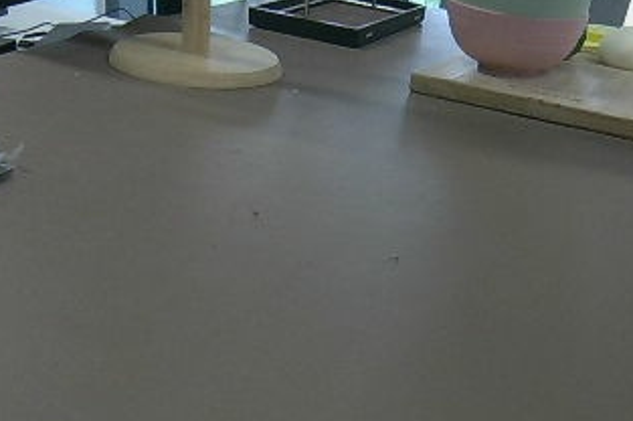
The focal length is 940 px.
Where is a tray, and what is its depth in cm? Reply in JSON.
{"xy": [342, 17], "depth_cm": 101.2}
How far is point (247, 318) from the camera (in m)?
0.43
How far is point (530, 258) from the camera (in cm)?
53.3
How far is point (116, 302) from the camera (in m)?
0.43
